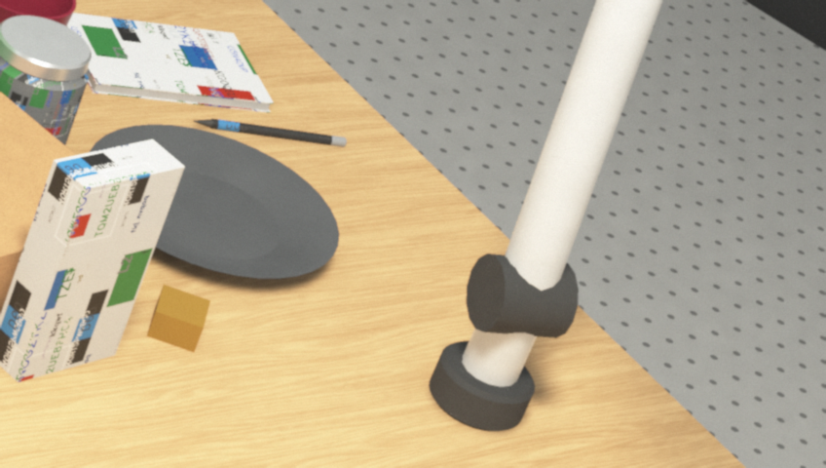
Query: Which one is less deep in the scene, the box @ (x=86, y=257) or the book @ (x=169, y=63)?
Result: The box.
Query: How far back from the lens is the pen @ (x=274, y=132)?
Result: 2.64 metres.
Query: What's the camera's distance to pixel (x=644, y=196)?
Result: 4.58 metres.
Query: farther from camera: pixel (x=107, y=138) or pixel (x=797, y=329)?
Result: Pixel (x=797, y=329).
